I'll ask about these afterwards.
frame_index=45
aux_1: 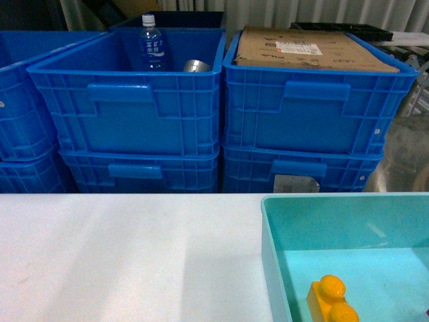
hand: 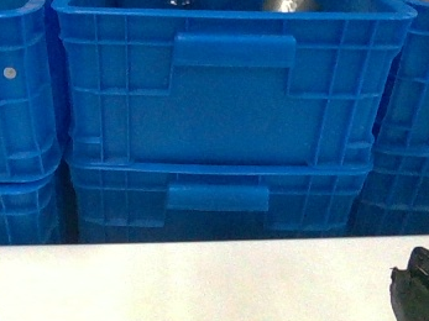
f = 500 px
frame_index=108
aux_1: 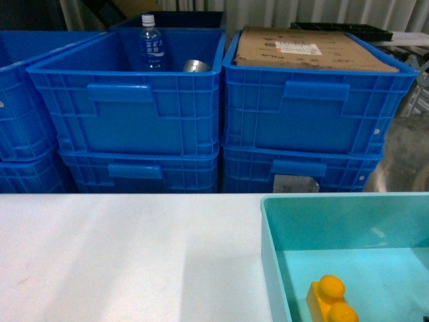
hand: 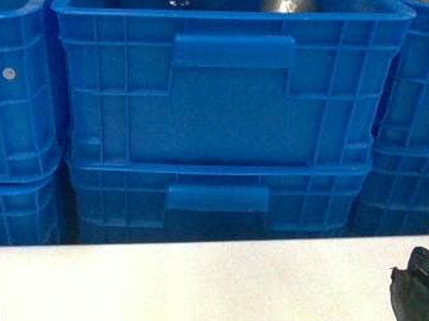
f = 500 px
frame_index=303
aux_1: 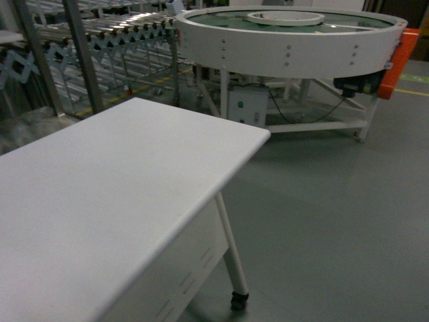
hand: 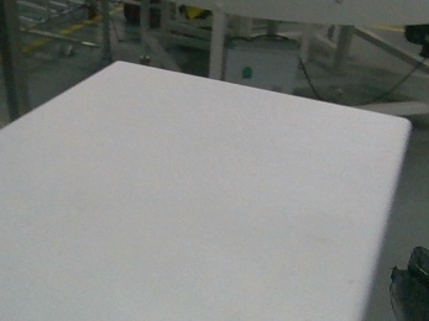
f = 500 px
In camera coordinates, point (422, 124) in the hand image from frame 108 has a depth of 0.544 m.
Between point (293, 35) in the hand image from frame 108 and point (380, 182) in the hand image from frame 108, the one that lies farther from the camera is point (380, 182) in the hand image from frame 108.
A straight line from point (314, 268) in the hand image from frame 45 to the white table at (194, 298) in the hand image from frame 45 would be 0.115 m long.
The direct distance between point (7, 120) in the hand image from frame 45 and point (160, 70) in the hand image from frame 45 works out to 0.140 m.
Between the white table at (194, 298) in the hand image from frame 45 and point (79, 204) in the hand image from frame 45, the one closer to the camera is the white table at (194, 298) in the hand image from frame 45.
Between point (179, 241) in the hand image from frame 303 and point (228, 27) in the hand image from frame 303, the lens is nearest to point (179, 241) in the hand image from frame 303.
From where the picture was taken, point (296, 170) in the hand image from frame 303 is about 0.612 m away.
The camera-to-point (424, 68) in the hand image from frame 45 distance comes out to 0.512 m.
